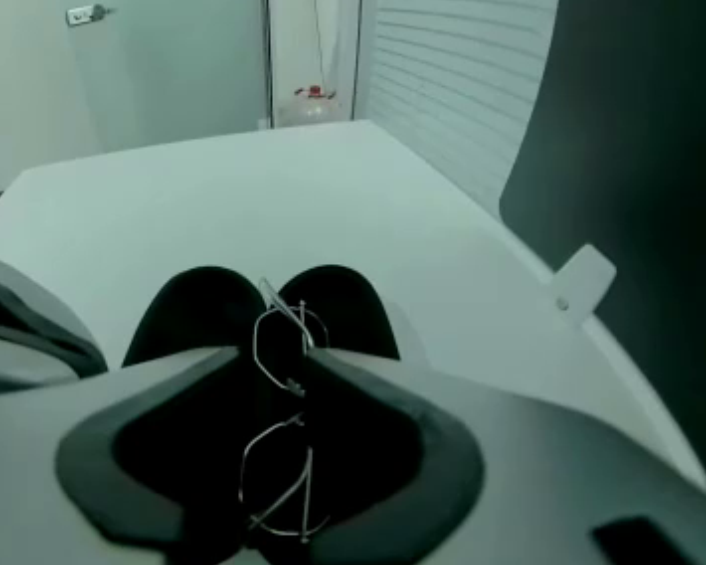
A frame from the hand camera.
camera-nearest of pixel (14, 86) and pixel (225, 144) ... pixel (225, 144)
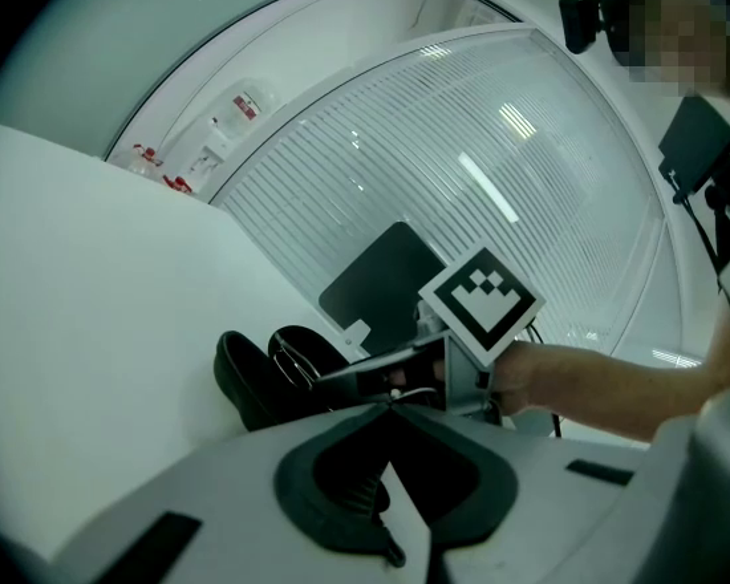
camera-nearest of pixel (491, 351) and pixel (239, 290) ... pixel (491, 351)
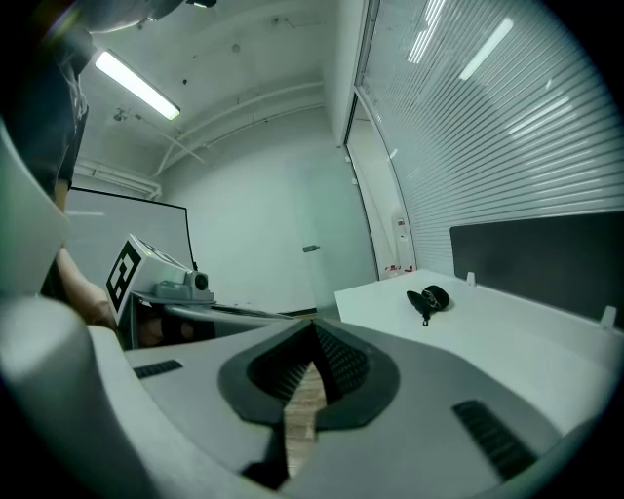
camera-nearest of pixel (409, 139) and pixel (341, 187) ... pixel (409, 139)
